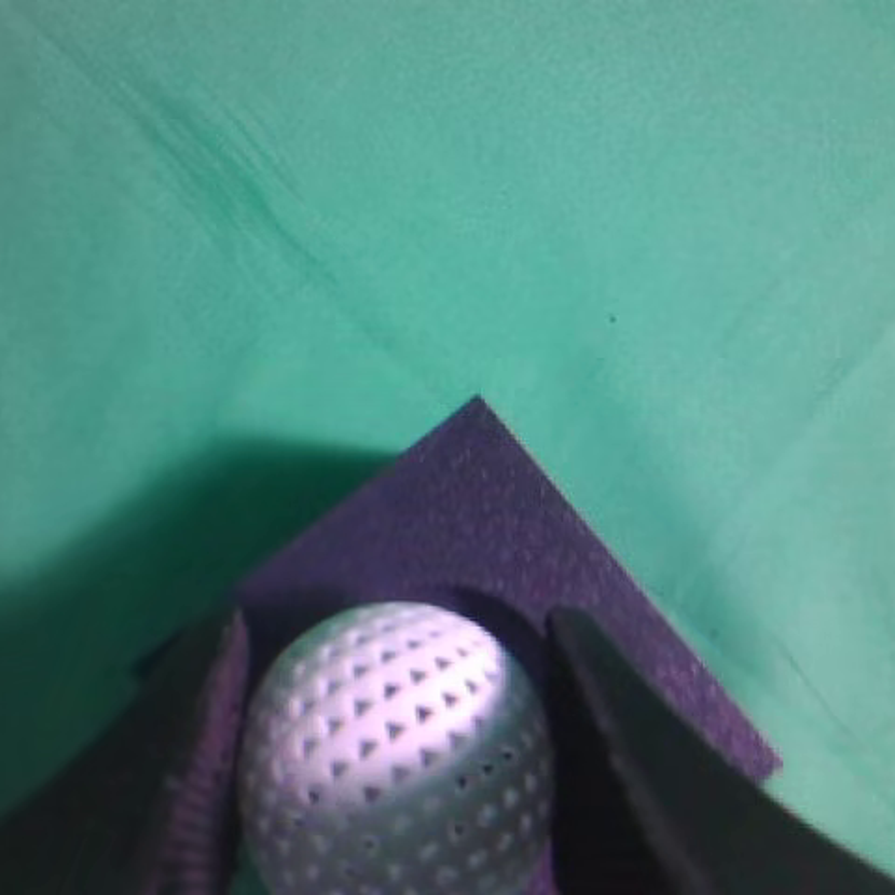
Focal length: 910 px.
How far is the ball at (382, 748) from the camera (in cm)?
10.1
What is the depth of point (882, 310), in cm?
25.2
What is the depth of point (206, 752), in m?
0.085
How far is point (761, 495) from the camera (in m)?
0.244
